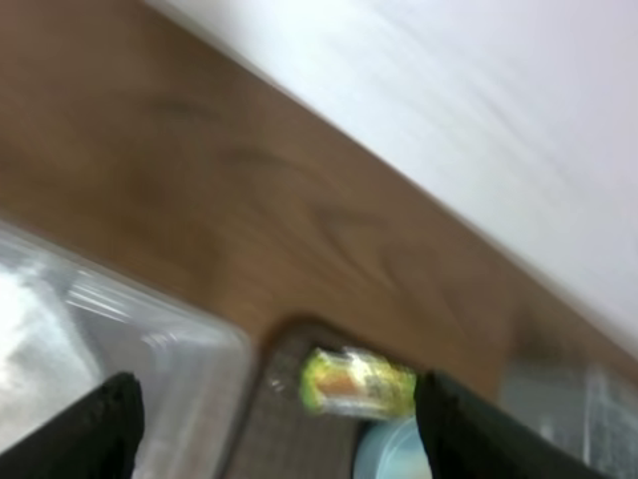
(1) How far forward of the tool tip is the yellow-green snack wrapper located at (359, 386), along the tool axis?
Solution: In the gripper's forward direction, the gap from the tips to the yellow-green snack wrapper located at (359, 386) measures 0.238 m.
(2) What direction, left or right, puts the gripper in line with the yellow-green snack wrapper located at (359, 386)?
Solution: Horizontally, the yellow-green snack wrapper located at (359, 386) is offset from the gripper to the right.
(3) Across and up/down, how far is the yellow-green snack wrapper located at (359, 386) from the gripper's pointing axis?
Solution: To center the yellow-green snack wrapper located at (359, 386) on the tool axis, the gripper moves 0.080 m right and 0.235 m down.
